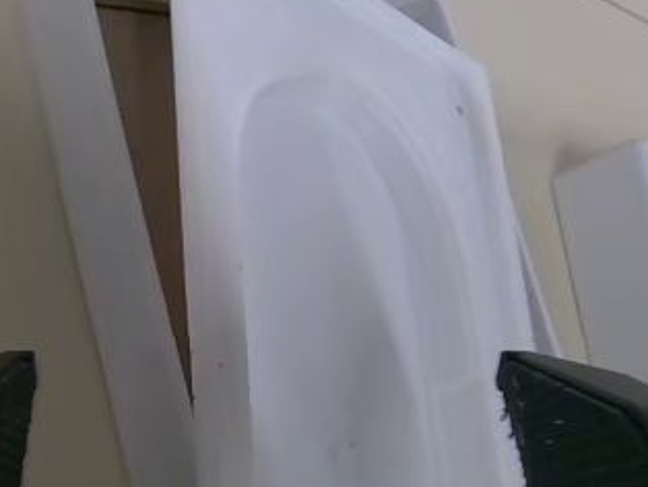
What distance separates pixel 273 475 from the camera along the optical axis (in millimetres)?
121

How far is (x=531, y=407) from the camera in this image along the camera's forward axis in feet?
0.318

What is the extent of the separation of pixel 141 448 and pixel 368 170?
2.82 inches

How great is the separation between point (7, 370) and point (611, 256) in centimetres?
17.5

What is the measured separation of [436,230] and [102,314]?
0.071m

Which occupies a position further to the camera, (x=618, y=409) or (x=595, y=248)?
(x=595, y=248)

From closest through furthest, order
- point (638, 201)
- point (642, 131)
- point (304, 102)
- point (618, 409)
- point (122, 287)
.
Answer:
point (618, 409)
point (122, 287)
point (304, 102)
point (638, 201)
point (642, 131)

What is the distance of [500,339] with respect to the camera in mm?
161

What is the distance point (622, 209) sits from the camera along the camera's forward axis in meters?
0.226

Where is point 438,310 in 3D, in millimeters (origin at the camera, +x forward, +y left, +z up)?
(160, -21, -13)

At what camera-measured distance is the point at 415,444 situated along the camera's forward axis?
0.146 meters

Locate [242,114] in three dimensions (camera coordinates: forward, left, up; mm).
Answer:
(138, 14, 21)

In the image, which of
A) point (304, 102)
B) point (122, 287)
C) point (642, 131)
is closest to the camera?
point (122, 287)

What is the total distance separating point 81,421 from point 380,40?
0.094m

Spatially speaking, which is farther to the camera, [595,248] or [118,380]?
[595,248]

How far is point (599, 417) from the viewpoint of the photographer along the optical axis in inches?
3.25

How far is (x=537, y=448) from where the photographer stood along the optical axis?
0.310ft

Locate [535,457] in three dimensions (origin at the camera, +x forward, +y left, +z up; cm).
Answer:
(9.5, -2.4, -2.4)

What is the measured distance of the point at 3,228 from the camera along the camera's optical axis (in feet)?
0.394

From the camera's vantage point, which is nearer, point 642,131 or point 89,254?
point 89,254

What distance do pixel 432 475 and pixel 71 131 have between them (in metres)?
0.086

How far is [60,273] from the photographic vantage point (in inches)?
4.89

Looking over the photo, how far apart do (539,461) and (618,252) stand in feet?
0.469
